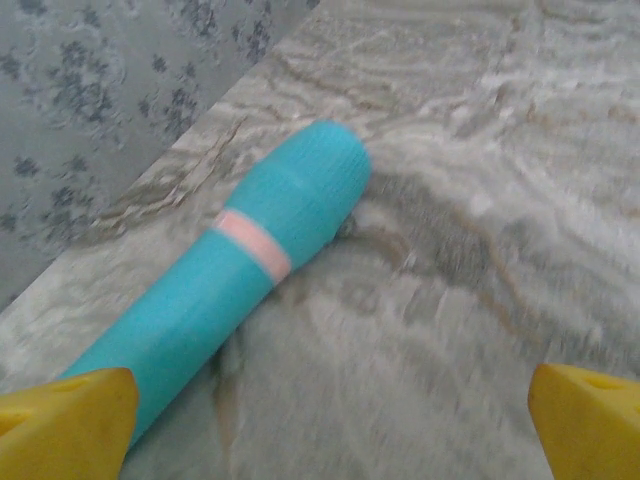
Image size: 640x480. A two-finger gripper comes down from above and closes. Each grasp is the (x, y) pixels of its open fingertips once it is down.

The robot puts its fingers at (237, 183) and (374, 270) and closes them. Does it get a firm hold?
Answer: Yes

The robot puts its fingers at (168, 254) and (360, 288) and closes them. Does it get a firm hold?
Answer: Yes

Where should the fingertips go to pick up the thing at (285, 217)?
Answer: [[206, 213], [318, 328]]

